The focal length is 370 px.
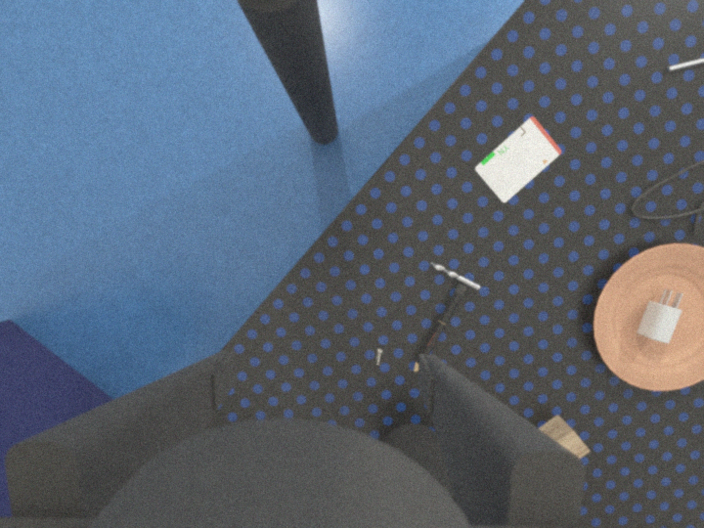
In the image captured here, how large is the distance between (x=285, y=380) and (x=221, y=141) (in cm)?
90.6

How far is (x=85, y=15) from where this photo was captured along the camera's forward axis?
108.2 cm

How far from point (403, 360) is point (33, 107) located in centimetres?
135.8

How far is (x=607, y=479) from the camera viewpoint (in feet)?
1.567

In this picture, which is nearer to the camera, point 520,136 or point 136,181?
point 520,136

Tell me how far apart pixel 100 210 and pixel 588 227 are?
1.297 metres

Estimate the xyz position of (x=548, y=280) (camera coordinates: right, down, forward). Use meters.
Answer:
(0.235, 0.019, 0.442)

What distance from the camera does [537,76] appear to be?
1.349 ft

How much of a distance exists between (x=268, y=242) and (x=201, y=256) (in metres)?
0.218

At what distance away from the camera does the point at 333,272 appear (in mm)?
441

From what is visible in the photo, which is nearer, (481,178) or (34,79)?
(481,178)

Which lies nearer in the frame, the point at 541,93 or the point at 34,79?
the point at 541,93

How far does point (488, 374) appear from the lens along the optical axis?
45.8cm

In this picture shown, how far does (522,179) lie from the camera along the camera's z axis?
0.425 m

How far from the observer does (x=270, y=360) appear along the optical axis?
1.497 feet

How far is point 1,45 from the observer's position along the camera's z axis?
3.589 ft

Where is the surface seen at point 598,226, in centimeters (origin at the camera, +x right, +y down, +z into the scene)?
(29.0, -4.4, 43.4)
